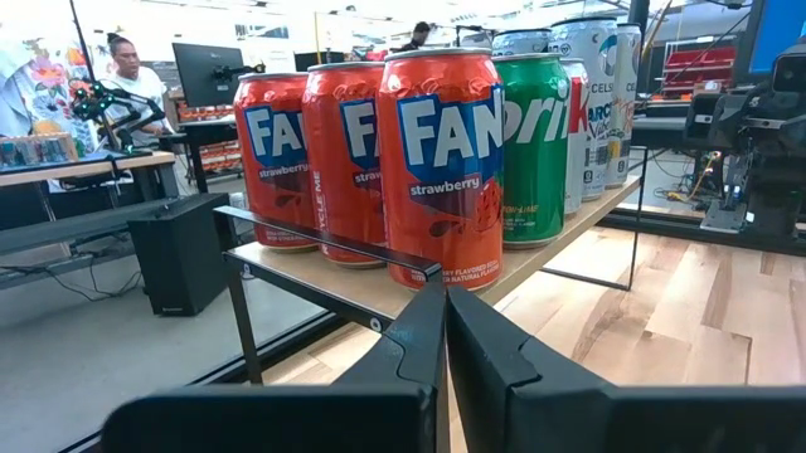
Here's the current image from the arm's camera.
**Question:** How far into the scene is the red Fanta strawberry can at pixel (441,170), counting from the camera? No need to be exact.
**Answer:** 19 cm

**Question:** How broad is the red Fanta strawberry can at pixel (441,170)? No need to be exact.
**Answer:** 6 cm

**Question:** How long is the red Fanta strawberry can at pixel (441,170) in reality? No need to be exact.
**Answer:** 10 cm

